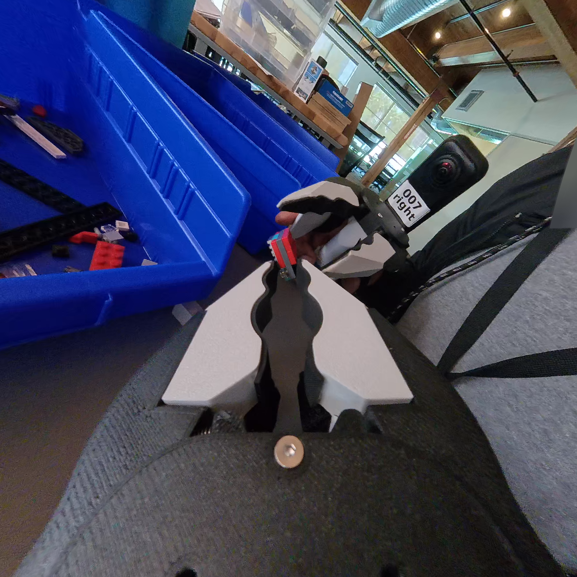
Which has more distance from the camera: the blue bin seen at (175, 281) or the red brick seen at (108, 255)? The red brick is more distant.
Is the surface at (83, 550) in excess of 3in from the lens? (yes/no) no
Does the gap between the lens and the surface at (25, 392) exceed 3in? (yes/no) yes
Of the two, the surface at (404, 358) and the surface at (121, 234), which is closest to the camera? The surface at (404, 358).
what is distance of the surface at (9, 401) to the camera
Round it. 4in.
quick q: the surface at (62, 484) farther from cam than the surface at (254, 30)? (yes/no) no
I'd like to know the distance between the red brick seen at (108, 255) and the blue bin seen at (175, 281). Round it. Roughly 3in.
